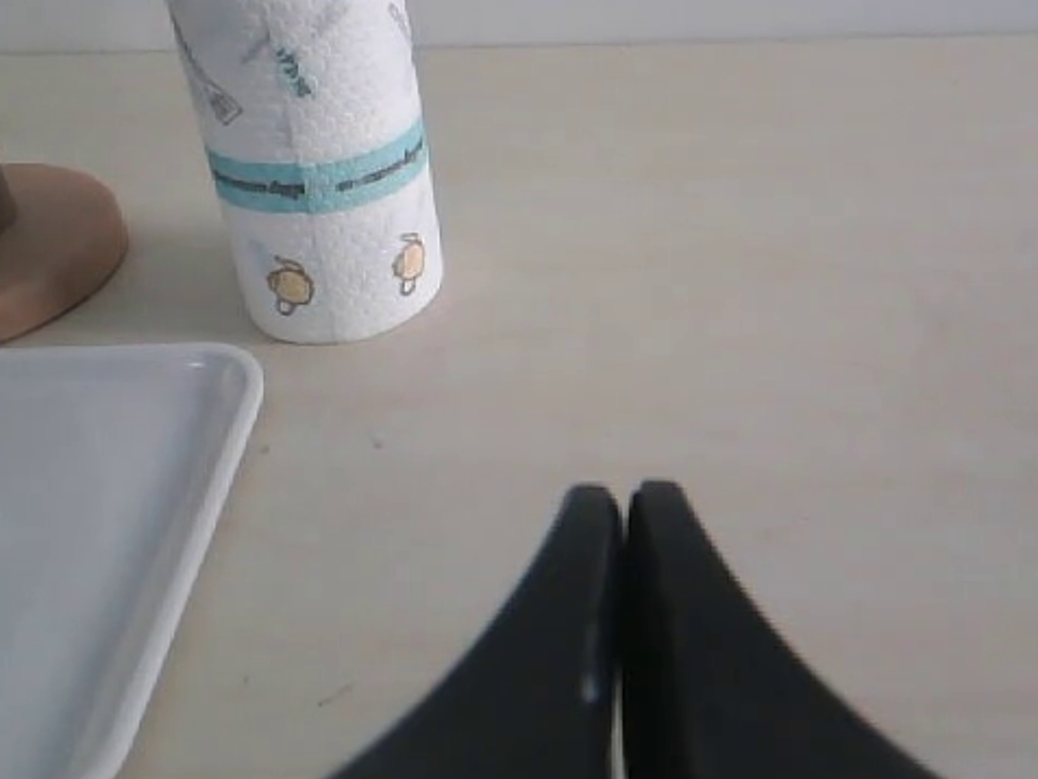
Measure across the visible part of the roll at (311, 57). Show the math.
Physical size ≈ 7.7 cm
Opposite edges: (185, 77), (409, 43)
Size in pixels = √((409 - 185)² + (77 - 43)²) = 227 px
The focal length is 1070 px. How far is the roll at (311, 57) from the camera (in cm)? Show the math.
Depth = focal length · physical size / size in pixels = 1070 · 7.7 / 227 = 36.3 cm
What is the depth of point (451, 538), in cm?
34.6
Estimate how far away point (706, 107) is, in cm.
59.0
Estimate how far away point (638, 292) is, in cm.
45.3
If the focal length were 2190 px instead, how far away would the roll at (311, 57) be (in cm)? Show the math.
Depth = focal length · physical size / size in pixels = 2190 · 7.7 / 227 = 74.3 cm
